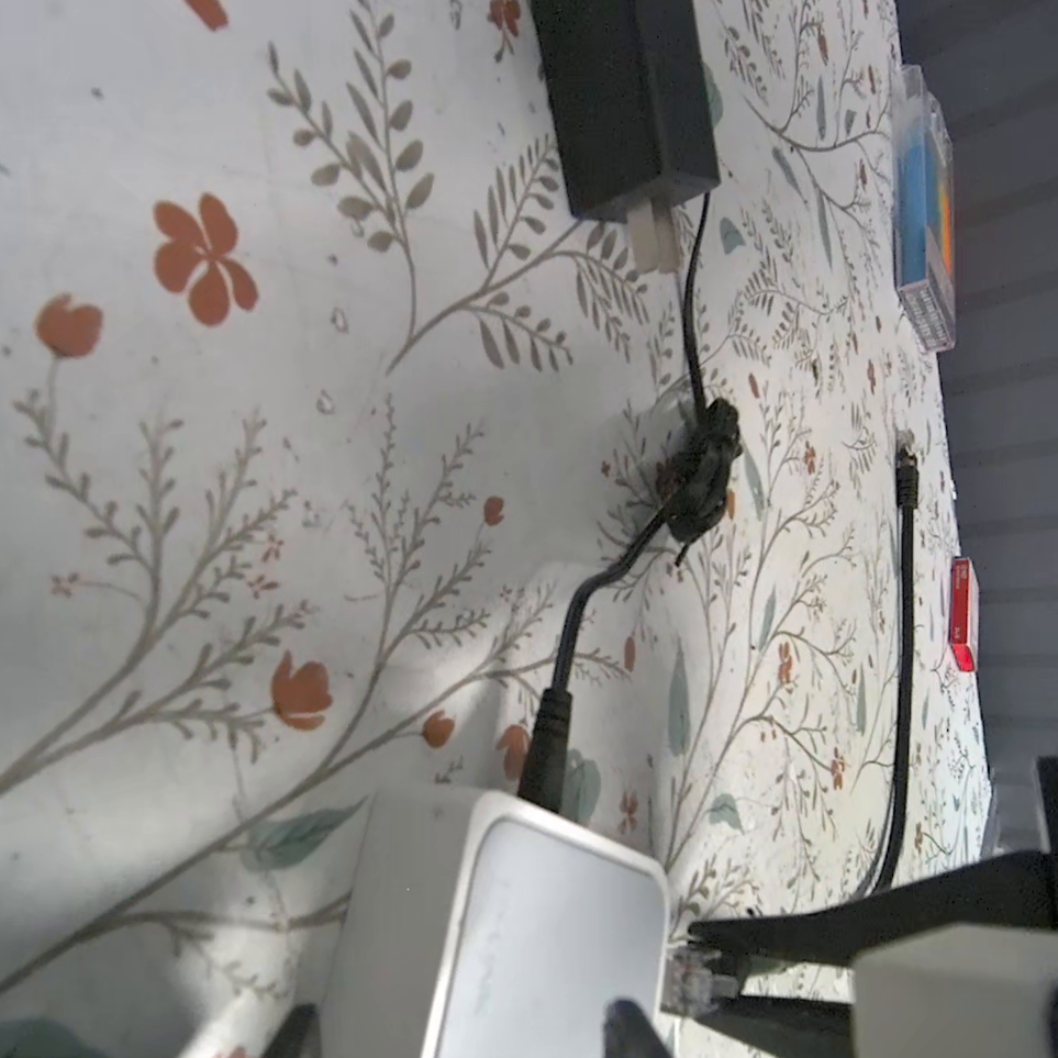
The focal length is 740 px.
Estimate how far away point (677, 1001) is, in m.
0.169
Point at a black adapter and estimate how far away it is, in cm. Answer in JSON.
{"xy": [610, 11], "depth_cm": 16.2}
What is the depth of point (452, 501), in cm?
14.4
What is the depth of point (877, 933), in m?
0.149
